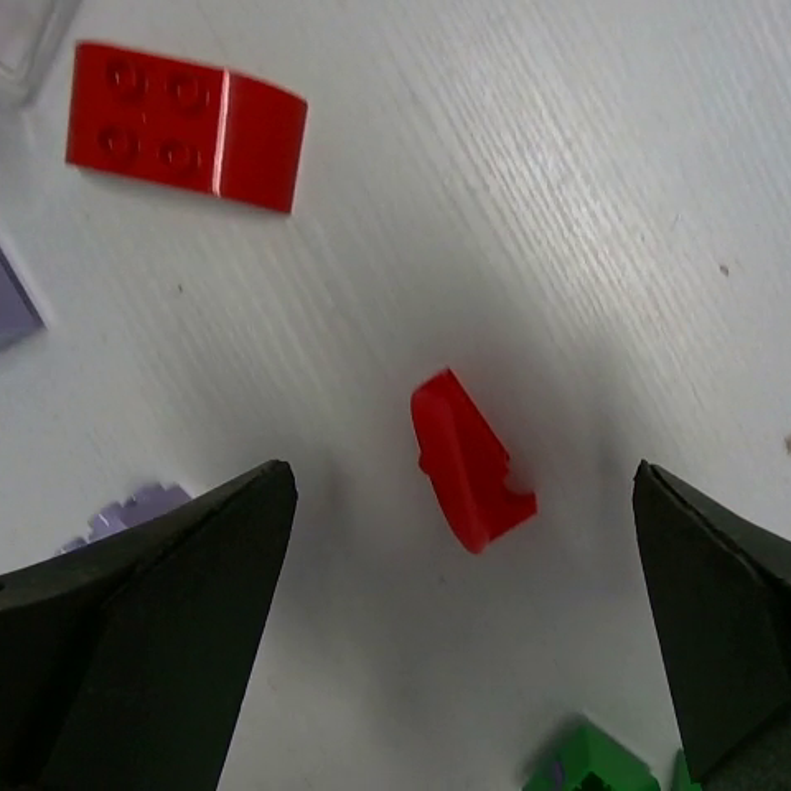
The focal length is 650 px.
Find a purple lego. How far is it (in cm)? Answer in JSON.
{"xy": [0, 313], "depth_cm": 17.9}
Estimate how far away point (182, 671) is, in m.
0.095
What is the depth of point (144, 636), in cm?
8.5
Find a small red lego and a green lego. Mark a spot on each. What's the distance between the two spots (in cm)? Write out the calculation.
Small red lego: at (157, 119), depth ≈ 16.5 cm
Green lego: at (590, 762), depth ≈ 19.1 cm
Offset across the image ≈ 21.4 cm
Depth offset = 19.1 − 16.5 = 2.6 cm
Distance = √(offset across the image² + depth offset²) = √(21.4² + 2.6²) = 21.6 cm
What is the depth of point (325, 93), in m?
0.179
